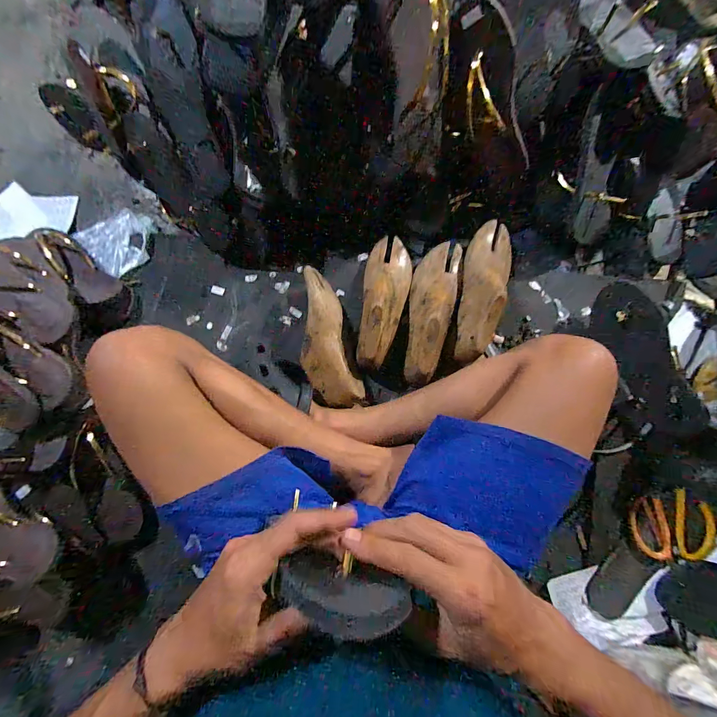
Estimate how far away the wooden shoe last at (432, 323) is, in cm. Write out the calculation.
Edges: (442, 243), (416, 386)
Actual size ≈ 23.7 cm
Size in pixels = √((442 − 416)² + (386 − 243)²) = 145 px
Focal length ≈ 350 px
Depth = focal length × actual size ÷ size in pixels = 350 × 23.7 ÷ 145 = 57.2 cm
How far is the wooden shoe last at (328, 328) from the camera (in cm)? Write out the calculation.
Edges: (305, 266), (345, 407)
Actual size ≈ 24.4 cm
Size in pixels = √((345 − 305)² + (407 − 266)²) = 147 px
Depth = focal length × actual size ÷ size in pixels = 350 × 24.4 ÷ 147 = 58.1 cm
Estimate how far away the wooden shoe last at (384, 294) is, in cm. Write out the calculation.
Edges: (393, 237), (377, 368)
Actual size ≈ 21.6 cm
Size in pixels = √((393 − 377)² + (368 − 237)²) = 132 px
Depth = focal length × actual size ÷ size in pixels = 350 × 21.6 ÷ 132 = 57.3 cm
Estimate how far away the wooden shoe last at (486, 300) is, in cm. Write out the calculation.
Edges: (491, 220), (474, 360)
Actual size ≈ 22.6 cm
Size in pixels = √((491 − 474)² + (360 − 220)²) = 141 px
Depth = focal length × actual size ÷ size in pixels = 350 × 22.6 ÷ 141 = 56.1 cm
